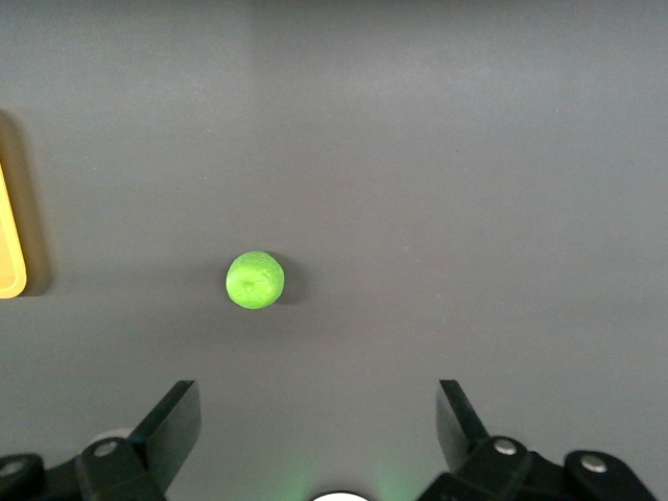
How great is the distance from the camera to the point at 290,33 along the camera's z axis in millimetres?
502

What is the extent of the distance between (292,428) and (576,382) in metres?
0.446

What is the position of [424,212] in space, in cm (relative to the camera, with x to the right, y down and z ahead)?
(12.0, -5.4, 55.4)

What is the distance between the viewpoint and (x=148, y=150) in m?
0.543

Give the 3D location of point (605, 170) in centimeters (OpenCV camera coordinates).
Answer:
(35.9, -10.9, 53.4)

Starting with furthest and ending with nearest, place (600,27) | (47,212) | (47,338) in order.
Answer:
(47,338) → (47,212) → (600,27)

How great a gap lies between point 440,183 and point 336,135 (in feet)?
0.504

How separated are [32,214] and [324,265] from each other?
1.380ft

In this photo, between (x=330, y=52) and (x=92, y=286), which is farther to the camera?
(x=92, y=286)

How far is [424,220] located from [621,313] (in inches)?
12.76

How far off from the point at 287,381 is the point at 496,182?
0.422m

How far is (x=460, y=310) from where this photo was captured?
588mm

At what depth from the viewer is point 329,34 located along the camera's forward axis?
50.2cm

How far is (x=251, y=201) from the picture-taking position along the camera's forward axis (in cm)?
55.6

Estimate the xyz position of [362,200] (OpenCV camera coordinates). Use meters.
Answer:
(0.035, -0.070, 0.552)

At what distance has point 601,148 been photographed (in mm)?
526

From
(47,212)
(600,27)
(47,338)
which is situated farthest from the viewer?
(47,338)

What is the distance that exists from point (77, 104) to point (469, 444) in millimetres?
618

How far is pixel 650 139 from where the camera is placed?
1.712 ft

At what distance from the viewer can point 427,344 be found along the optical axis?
60.3 centimetres

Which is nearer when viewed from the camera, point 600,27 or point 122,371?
point 600,27

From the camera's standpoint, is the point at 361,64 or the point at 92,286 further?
the point at 92,286

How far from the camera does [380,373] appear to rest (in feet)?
2.022
